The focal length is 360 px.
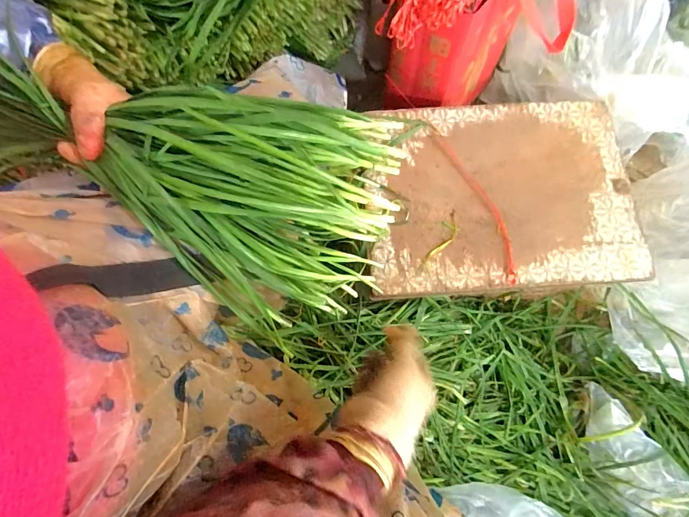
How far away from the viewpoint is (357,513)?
262mm

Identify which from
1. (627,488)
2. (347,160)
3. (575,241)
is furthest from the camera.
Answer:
(627,488)

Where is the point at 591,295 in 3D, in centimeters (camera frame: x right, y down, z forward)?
(54.3, 8.1, 79.2)

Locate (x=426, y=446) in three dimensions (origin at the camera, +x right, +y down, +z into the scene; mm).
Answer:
(138, 315, 603)

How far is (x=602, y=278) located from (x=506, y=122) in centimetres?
29.6

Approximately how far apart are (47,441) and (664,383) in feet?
3.00

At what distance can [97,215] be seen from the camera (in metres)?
0.34

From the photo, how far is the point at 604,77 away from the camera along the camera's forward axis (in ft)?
2.29

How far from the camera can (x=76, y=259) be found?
307mm

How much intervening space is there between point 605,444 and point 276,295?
66.5 centimetres

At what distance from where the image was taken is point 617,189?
0.58 meters

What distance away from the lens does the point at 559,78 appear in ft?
2.65

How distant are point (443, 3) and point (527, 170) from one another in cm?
28.5

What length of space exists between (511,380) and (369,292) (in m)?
0.38

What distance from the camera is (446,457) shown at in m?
0.62

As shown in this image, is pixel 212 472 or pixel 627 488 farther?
pixel 627 488

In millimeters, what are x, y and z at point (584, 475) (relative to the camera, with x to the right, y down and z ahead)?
(447, 405, 671)

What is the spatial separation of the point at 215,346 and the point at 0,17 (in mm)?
349

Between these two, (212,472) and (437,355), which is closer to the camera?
(212,472)

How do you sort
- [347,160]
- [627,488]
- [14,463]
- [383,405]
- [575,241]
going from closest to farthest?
[14,463], [383,405], [347,160], [575,241], [627,488]

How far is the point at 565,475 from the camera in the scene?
0.68 meters

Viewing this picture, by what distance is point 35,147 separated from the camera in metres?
0.35
